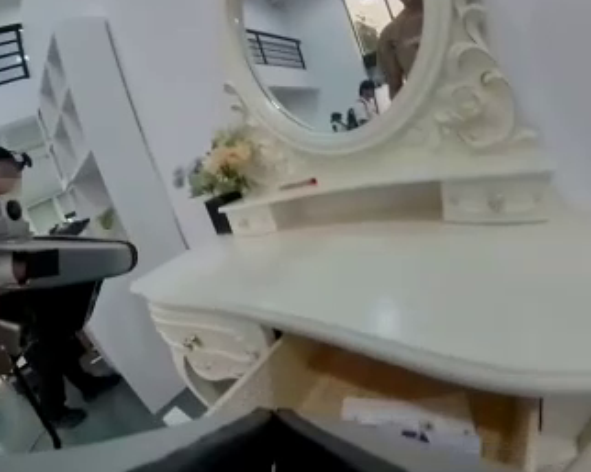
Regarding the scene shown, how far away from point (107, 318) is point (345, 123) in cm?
121.5

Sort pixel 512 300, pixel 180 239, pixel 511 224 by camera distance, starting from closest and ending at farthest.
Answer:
pixel 512 300 < pixel 511 224 < pixel 180 239

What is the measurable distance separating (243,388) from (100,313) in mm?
1080

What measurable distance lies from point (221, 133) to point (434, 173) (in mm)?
613

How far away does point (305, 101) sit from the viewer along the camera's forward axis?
0.685 meters

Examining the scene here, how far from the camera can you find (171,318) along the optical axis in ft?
1.727

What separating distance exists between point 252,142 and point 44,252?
2.234 ft

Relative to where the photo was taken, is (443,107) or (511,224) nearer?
(511,224)

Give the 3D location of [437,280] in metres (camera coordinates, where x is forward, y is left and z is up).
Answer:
(0.324, -0.178, -0.051)

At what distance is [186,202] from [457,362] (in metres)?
1.246

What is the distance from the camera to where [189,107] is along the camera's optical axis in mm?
939

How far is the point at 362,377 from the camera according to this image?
37.3 centimetres

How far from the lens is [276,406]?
0.341m

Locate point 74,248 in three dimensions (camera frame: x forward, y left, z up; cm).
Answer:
(15.4, 14.8, -0.5)

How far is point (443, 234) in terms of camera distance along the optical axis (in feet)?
1.424

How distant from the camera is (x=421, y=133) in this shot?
529mm

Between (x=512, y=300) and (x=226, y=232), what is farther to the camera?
(x=226, y=232)

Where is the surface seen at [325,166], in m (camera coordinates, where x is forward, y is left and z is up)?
(0.673, -0.074, 0.170)

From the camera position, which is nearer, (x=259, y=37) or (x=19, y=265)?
(x=19, y=265)

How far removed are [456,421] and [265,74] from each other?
841mm

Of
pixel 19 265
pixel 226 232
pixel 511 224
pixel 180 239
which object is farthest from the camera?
pixel 180 239

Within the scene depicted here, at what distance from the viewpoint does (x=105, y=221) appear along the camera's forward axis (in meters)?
1.583

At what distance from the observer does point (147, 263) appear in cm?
122.0
